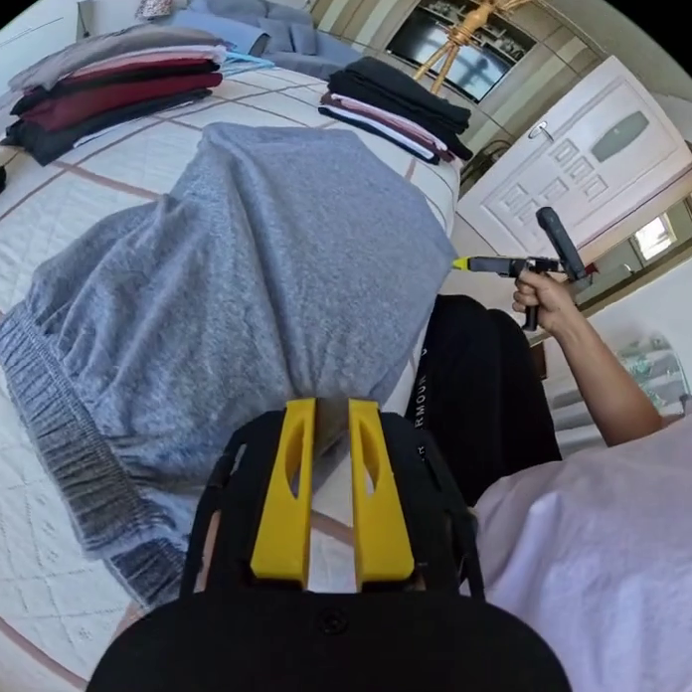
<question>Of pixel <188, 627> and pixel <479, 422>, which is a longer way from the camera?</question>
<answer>pixel <479, 422></answer>
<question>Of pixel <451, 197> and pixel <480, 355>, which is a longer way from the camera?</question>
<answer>pixel <451, 197></answer>
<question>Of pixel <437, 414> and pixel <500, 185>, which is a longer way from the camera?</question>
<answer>pixel <500, 185></answer>
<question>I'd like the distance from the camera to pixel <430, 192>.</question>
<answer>62.7 centimetres</answer>
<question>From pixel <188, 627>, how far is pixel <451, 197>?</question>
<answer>88.9 centimetres</answer>
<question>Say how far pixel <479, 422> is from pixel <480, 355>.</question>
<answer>12.1 centimetres</answer>
